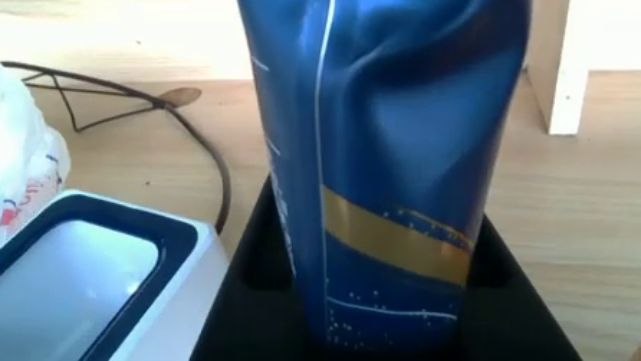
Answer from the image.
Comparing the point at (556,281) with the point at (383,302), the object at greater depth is the point at (556,281).
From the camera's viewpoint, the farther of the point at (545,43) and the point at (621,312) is the point at (545,43).
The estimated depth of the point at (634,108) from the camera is 30.8 cm.
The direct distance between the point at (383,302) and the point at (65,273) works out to 15.9 cm.
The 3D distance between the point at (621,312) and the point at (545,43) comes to 17.5 cm.
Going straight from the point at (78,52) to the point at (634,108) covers 50.7 cm.
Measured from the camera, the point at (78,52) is 49.2 cm away.
